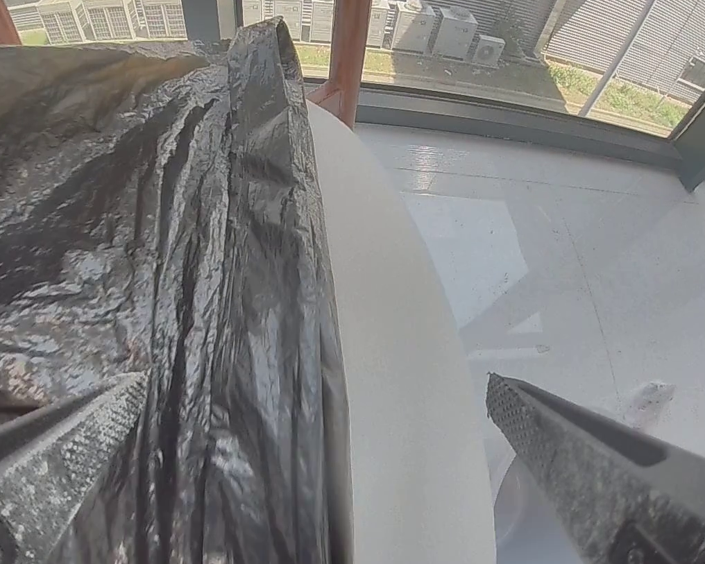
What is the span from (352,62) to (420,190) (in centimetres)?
50.8

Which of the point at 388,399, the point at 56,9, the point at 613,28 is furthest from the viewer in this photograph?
the point at 613,28

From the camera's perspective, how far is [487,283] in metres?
0.677

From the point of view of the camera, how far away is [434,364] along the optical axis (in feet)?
0.468

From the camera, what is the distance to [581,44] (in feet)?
2.268

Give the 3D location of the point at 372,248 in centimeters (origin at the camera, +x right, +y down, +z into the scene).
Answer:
(0.9, -1.5, 15.9)

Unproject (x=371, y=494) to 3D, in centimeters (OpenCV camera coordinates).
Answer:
(0.8, 7.1, 11.6)

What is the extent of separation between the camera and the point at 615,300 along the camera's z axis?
71.6 centimetres

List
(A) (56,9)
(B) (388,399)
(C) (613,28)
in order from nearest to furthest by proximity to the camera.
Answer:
(B) (388,399)
(A) (56,9)
(C) (613,28)

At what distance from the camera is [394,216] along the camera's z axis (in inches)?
6.90

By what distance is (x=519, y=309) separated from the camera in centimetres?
66.7

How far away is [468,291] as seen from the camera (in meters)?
0.664

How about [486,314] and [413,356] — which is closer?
[413,356]

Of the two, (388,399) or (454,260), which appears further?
(454,260)

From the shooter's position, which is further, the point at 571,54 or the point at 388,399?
the point at 571,54

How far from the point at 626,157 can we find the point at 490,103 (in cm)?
50.7

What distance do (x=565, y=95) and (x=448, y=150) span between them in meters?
0.398

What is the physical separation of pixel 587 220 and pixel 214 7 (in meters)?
0.921

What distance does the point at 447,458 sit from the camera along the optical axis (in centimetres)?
12.8

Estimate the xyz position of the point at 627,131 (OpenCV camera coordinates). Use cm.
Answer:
(87.9, -42.0, 92.8)

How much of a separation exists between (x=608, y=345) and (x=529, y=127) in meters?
0.544

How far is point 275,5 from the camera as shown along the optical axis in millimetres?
595

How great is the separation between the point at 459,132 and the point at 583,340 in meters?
0.544
